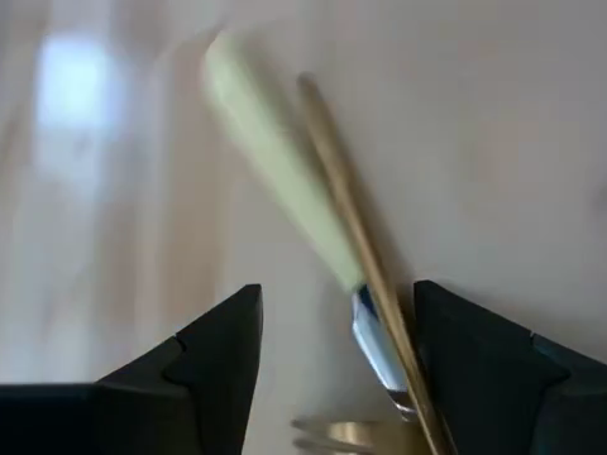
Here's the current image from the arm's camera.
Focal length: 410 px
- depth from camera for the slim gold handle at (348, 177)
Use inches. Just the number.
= 4.4
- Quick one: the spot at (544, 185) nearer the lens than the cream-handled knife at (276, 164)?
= yes
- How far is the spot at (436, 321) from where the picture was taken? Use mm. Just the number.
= 90
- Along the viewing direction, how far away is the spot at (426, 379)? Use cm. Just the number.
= 9.6
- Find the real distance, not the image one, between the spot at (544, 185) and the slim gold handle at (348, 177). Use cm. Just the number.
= 4.7
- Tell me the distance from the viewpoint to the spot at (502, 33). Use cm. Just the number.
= 9.5
